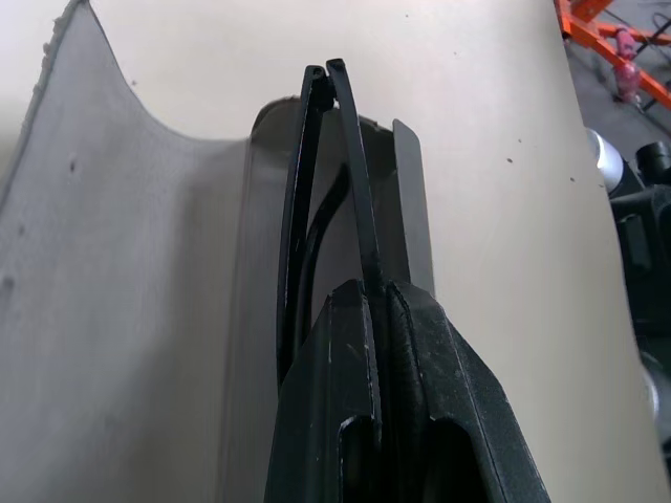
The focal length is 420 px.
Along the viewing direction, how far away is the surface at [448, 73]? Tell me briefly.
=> Maybe 0.194 m.
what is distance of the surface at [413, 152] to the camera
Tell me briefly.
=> Roughly 0.122 m.
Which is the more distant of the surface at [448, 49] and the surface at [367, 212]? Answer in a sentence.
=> It would be the surface at [448, 49].
